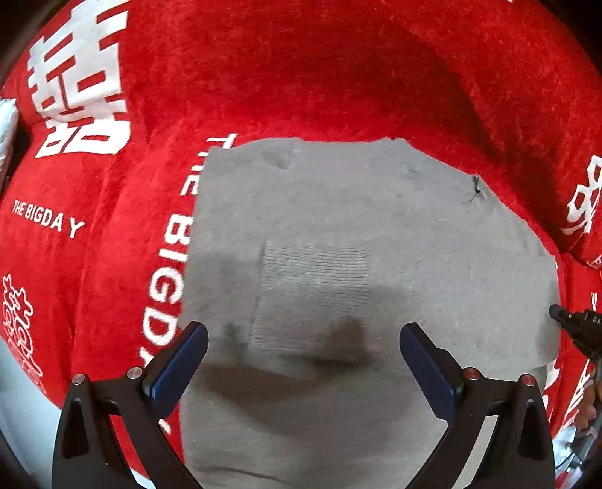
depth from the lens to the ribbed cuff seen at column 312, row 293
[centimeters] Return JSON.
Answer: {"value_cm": 16.1}
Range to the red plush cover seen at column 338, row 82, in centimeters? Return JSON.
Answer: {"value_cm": 17.7}
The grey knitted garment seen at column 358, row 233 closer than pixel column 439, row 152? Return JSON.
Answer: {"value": true}
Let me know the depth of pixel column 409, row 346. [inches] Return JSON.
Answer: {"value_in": 3.9}
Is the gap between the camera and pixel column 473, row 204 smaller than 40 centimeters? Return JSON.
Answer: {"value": true}
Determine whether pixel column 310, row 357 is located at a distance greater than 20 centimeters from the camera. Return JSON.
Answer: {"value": false}
